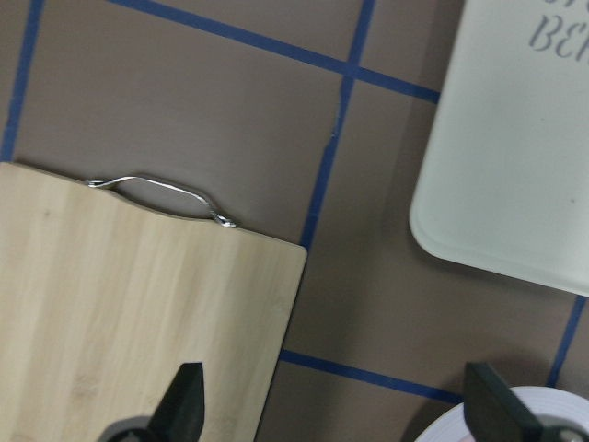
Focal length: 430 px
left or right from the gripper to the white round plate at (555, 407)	Right.
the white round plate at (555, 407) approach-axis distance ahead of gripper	6.7 inches.
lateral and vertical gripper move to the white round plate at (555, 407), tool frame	Right 7.6 inches / down 4.3 inches.
